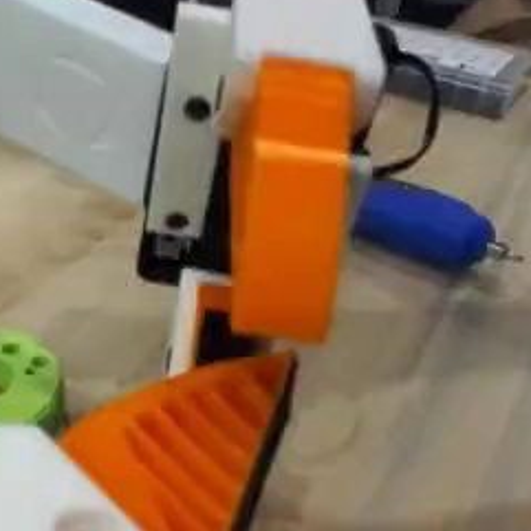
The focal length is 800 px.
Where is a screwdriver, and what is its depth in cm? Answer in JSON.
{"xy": [424, 223], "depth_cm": 53.0}
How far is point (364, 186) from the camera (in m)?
0.244
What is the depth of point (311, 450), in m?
0.405
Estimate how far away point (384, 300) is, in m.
0.515
